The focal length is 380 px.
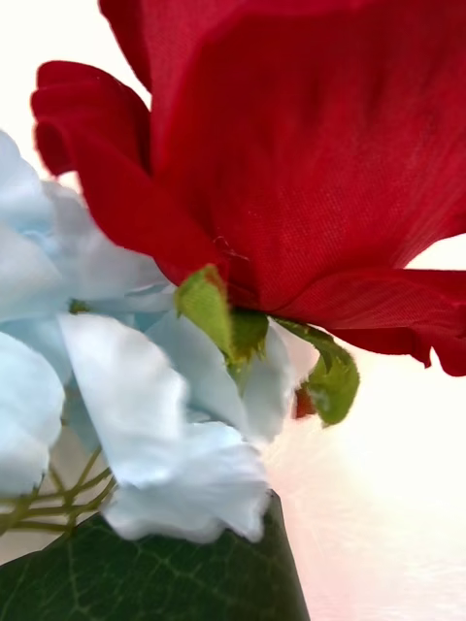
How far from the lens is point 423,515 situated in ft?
0.427

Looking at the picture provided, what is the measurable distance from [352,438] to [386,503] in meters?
0.026

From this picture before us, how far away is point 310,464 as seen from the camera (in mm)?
129

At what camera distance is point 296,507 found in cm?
12.9

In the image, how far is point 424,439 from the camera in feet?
0.428

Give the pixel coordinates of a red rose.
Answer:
(292, 147)

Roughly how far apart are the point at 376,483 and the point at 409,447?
0.055 ft

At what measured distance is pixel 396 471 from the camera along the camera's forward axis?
0.427ft

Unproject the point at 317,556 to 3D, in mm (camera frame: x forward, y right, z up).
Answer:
(129, 31, -84)

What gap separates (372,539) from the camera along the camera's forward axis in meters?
0.130

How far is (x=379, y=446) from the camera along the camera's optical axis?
5.12 inches

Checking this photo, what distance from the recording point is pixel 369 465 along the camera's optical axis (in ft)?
0.426

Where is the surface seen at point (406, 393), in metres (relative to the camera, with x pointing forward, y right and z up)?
(0.131, 0.061, -0.028)

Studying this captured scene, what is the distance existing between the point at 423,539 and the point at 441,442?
3.4 centimetres
